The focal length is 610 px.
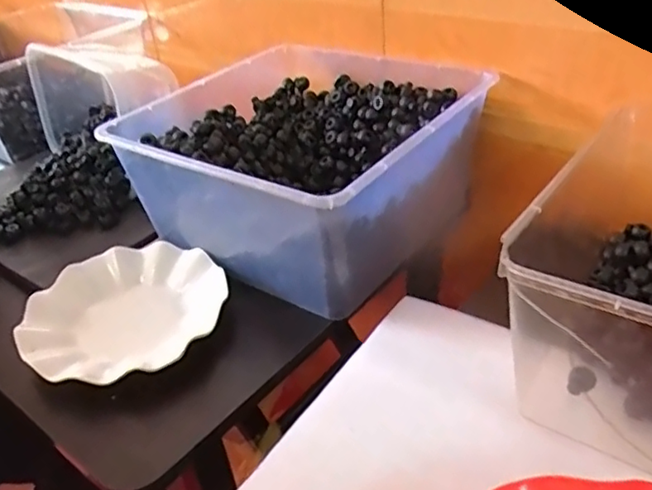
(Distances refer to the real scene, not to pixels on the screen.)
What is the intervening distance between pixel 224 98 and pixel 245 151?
0.362ft

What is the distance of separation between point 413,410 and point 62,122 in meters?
0.748

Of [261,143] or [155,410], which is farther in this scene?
[261,143]

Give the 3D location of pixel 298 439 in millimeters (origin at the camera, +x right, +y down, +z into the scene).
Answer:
(-20, 138, 434)

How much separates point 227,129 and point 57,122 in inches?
15.20

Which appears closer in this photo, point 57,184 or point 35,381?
point 35,381

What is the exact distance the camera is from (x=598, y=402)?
1.401 feet

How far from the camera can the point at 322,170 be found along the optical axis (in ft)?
2.151

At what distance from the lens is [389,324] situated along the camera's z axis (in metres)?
0.516

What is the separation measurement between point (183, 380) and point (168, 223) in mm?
206

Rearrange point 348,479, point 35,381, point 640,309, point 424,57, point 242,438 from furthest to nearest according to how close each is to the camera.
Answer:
point 424,57 > point 242,438 > point 35,381 > point 348,479 > point 640,309

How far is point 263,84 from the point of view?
0.761m

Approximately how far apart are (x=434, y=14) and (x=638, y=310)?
17.63 inches

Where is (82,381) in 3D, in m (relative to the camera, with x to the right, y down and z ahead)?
(-0.198, 0.111, 0.498)

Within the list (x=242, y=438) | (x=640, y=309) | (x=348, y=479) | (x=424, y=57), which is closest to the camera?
(x=640, y=309)

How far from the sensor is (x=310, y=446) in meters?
0.423

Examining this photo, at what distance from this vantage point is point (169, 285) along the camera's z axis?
612 mm

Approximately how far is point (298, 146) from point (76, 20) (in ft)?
2.326

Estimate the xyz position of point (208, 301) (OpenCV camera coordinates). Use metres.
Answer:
(-0.112, 0.054, 0.582)

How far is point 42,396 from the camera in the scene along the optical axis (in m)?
0.502

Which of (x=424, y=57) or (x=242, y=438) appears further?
(x=424, y=57)

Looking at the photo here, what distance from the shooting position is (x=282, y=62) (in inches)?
30.39

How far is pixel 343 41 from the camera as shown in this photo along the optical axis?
759mm
